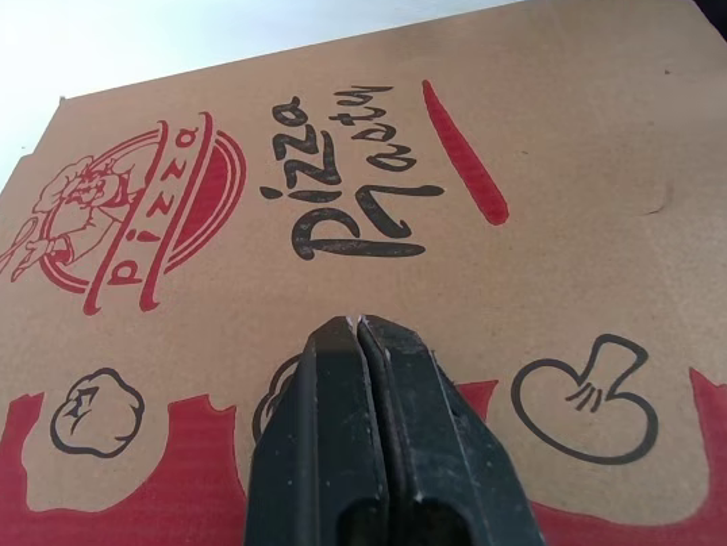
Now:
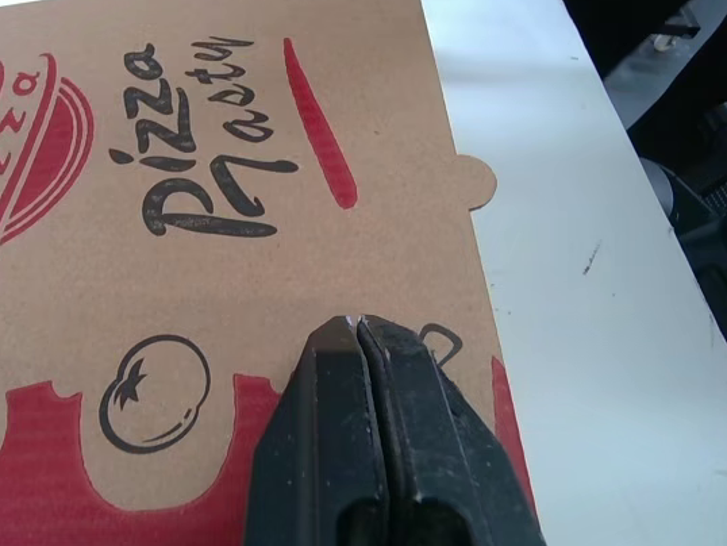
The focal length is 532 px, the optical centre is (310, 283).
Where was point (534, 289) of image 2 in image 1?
hidden
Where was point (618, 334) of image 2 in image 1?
hidden
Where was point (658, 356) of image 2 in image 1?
hidden
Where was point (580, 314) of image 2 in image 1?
hidden
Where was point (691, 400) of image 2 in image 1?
hidden
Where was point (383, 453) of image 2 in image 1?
on the gripper
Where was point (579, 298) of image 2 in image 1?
hidden
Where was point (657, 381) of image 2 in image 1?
hidden
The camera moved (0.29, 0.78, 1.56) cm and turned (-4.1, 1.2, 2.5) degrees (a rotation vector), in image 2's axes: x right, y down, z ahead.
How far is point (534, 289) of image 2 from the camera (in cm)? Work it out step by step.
In image 1: hidden, so can't triangulate
Depth ≈ 20.5 cm
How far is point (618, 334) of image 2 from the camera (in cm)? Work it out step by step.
In image 1: hidden, so can't triangulate
Depth ≈ 20.0 cm
